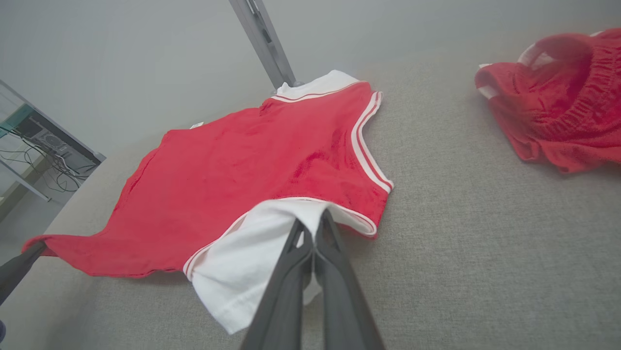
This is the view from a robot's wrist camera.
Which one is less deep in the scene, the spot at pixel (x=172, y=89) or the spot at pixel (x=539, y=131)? spot at pixel (x=539, y=131)
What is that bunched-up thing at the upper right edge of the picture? A crumpled red garment with white trim
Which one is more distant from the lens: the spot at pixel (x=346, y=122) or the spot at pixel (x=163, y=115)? spot at pixel (x=163, y=115)
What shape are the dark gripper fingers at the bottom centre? They are long and narrow, tapering towards the tips where they come together.
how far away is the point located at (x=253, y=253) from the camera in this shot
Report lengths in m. 0.124
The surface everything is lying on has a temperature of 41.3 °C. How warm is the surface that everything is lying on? The surface is at 41.3 °C.
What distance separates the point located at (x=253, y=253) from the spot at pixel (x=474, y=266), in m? 0.147
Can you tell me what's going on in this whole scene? A red and white garment is spread out on a pale grey surface, with a dark gripper at the bottom reaching its white part and another dark tip at its left corner. A second red item lies crumpled at the right. Some cables are visible off to the left, and a grey metal piece comes in from the top.
